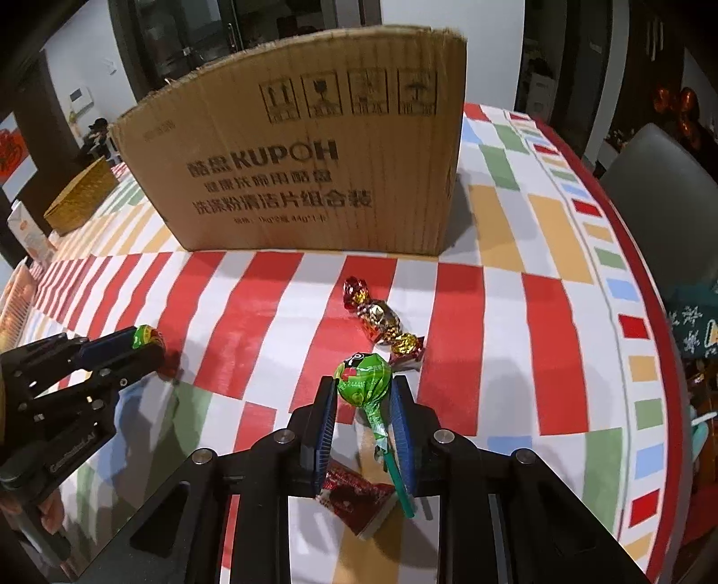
Estimate how far from the lens pixel <297, 162> is.
A. 546 mm
B. 68 mm
C. 137 mm
D. 273 mm
Answer: C. 137 mm
Estimate how far from the lens pixel <353, 134> is.
A. 247 mm
B. 118 mm
C. 515 mm
D. 1077 mm
Answer: B. 118 mm
Estimate how far from the lens pixel <550, 329> is.
A. 158 mm
B. 325 mm
Answer: A. 158 mm
Estimate how far from the lens pixel <265, 445> is.
A. 70 mm
B. 18 mm
C. 44 mm
D. 28 mm
Answer: A. 70 mm
Estimate how far from the lens pixel <361, 507> is.
A. 104 mm
B. 71 mm
Answer: A. 104 mm
Estimate how far from the lens pixel <212, 118> is.
A. 108 mm
B. 51 mm
C. 24 mm
D. 231 mm
Answer: A. 108 mm
Report the depth value at pixel <490, 329>.
A. 44 mm
B. 163 mm
C. 84 mm
D. 23 mm
Answer: B. 163 mm
